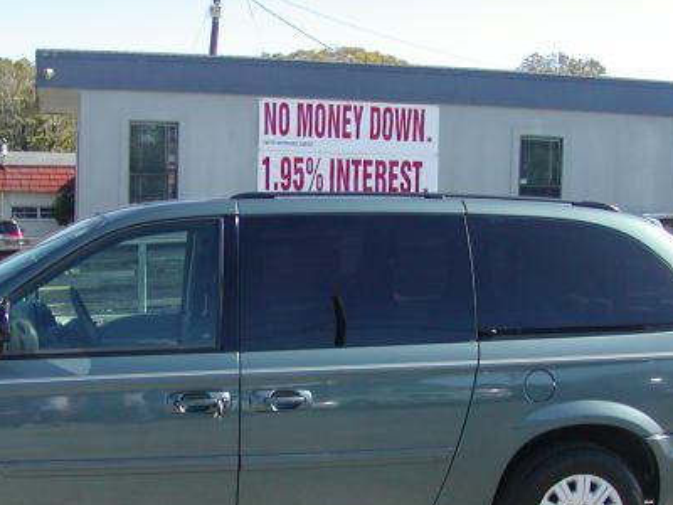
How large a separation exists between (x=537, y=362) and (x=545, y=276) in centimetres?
46

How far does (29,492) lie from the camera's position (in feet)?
14.5

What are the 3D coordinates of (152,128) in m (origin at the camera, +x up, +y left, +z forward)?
(1.86, 2.77, 15.25)

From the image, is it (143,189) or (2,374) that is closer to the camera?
(2,374)

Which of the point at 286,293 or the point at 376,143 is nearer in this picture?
the point at 286,293

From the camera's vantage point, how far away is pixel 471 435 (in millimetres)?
4742

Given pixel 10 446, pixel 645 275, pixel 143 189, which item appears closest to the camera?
pixel 10 446

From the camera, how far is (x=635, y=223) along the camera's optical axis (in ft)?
17.4

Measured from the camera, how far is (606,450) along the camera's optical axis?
16.3ft

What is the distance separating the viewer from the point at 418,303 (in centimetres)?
483

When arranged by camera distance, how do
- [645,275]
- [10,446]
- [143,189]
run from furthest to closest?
[143,189], [645,275], [10,446]

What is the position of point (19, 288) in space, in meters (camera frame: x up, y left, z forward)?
(-0.16, 1.44, 4.54)

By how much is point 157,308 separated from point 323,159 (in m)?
11.2

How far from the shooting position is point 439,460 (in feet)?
15.5

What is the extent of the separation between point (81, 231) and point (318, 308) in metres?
1.19

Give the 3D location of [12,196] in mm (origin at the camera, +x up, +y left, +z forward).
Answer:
(2567, 14612, 45216)

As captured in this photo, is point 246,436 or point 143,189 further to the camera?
point 143,189

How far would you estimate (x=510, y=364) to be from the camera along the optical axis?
4.79m

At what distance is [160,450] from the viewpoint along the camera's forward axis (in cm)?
446

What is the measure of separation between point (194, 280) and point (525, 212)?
5.55 ft

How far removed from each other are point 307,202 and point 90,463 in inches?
63.0

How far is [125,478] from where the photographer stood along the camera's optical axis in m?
4.45

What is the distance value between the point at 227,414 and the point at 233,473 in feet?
0.90
